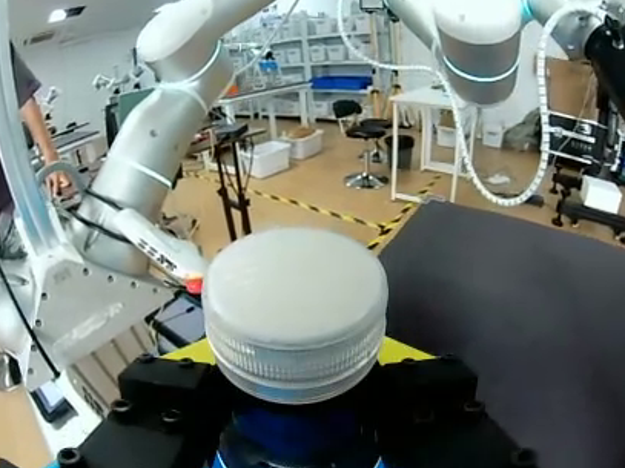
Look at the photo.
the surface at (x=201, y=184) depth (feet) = 9
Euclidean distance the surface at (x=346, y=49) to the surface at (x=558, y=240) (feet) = 13
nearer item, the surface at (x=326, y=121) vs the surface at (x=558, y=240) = surface at (x=558, y=240)
